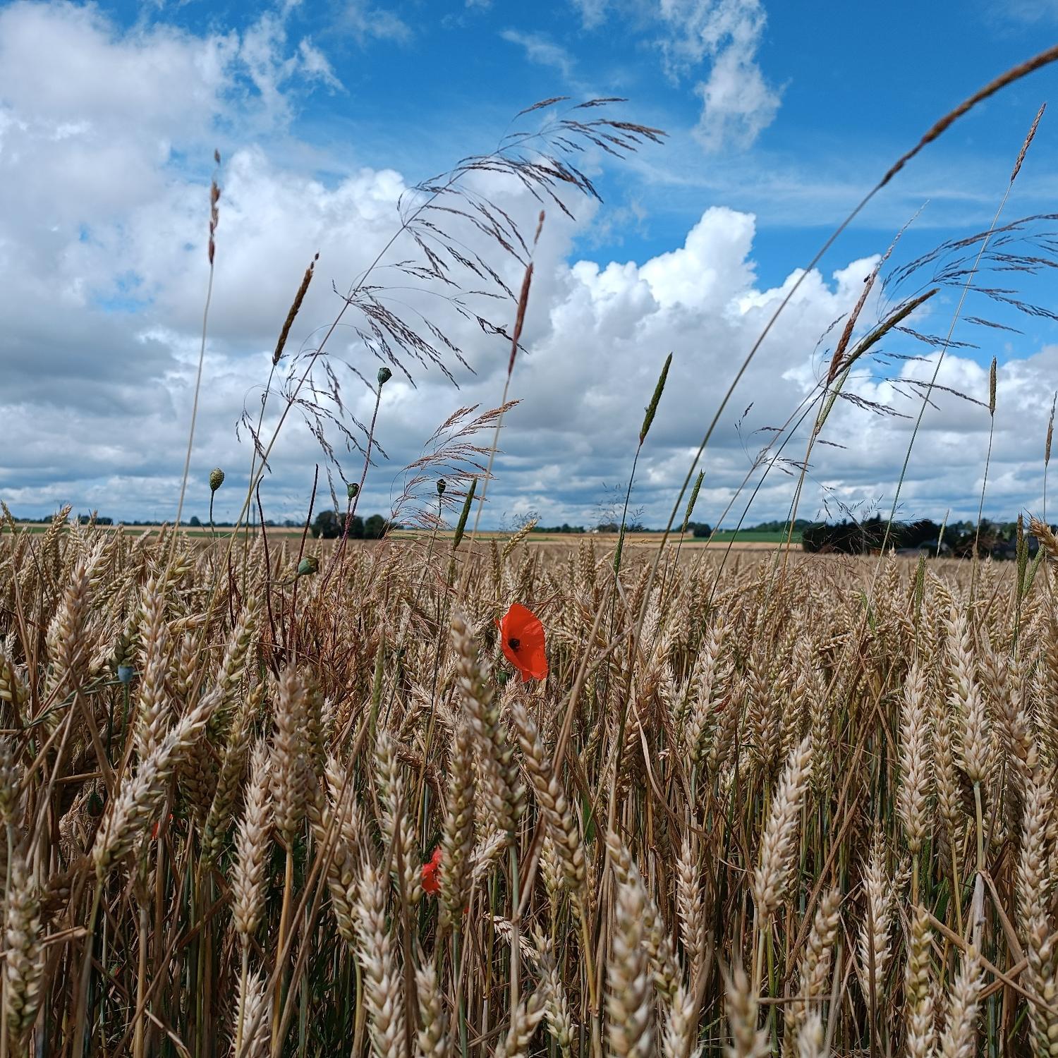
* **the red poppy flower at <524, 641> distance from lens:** 0.757 m
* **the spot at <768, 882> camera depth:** 0.486 m
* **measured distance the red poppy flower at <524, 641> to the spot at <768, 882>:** 0.304 m
